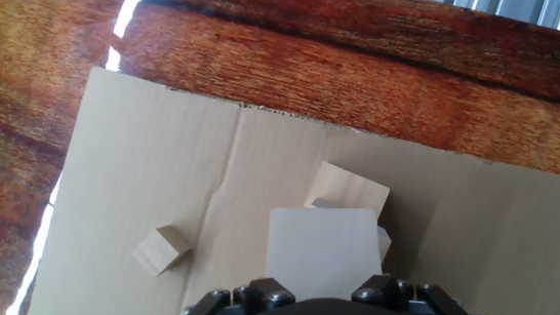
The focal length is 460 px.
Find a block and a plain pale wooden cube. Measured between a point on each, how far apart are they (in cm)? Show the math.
Block: pixel (343, 189), depth ≈ 36.4 cm
Plain pale wooden cube: pixel (162, 247), depth ≈ 39.9 cm
Offset across the image ≈ 16.3 cm
Depth offset = 39.9 - 36.4 = 3.5 cm
Total distance = √(offset across the image² + depth offset²) = √(16.3² + 3.5²) = 16.7 cm
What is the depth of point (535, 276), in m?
0.415
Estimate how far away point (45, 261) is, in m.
0.438
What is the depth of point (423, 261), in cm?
42.0
